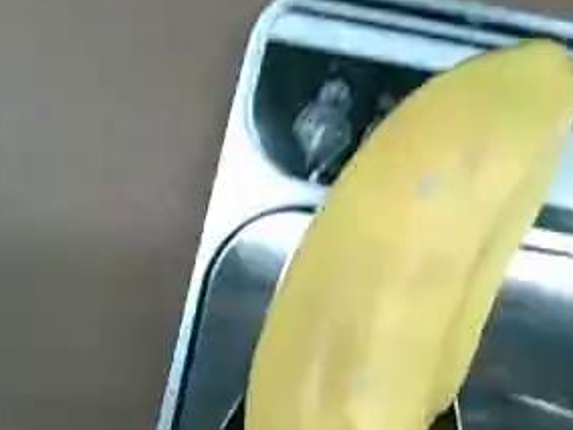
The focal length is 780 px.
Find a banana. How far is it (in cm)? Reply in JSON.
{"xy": [386, 291], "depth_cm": 13.3}
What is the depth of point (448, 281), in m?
0.14
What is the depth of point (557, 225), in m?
0.19
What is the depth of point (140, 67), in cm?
22.0
